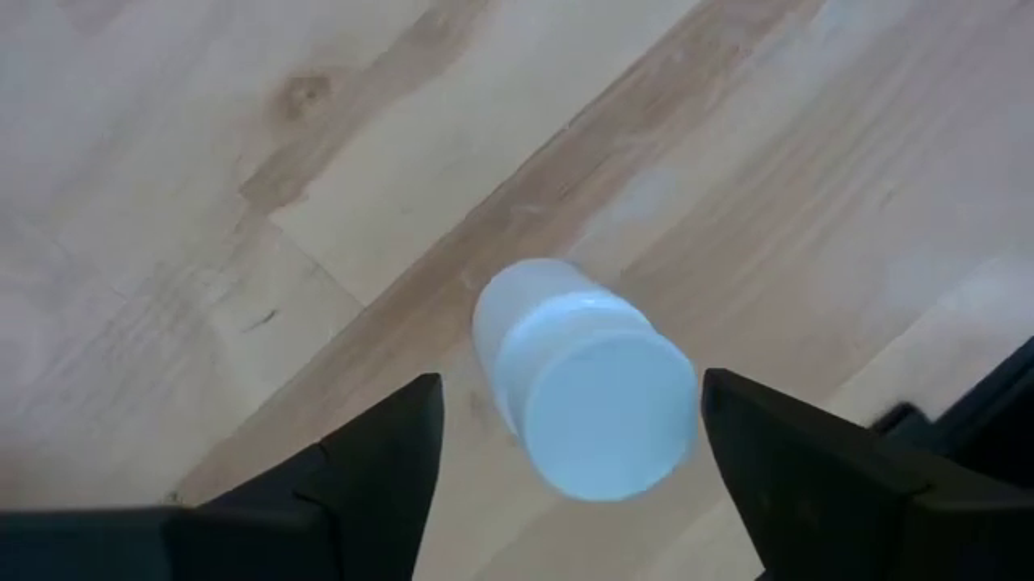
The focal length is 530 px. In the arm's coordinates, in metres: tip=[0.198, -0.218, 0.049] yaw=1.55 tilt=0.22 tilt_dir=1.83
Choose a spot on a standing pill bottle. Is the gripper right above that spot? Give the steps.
Standing pill bottle: pixel (585, 380)
Spot straight below the gripper: (569, 387)
Gap right in the image ~ -0.001 m
Gap up in the image ~ 0.007 m
Image right, in the arm's axes = (cos(yaw), sin(yaw)) = (cos(1.55), sin(1.55)) = (0.021, 1.000)
Image up, in the arm's axes = (-sin(yaw), cos(yaw)) = (-1.000, 0.021)
Move = gap right * image right + gap up * image up = -0.001 * (0.021, 1.000) + 0.007 * (-1.000, 0.021) = (-0.007, -0.001) m
New position = tip + move = (0.198, -0.218) + (-0.007, -0.001) = (0.191, -0.219) m
Length of the move = sqrt((-0.007)**2 + (-0.001)**2) = 0.007 m
Lined up (within 0.02 m)? 0.007 < 0.02, so yes
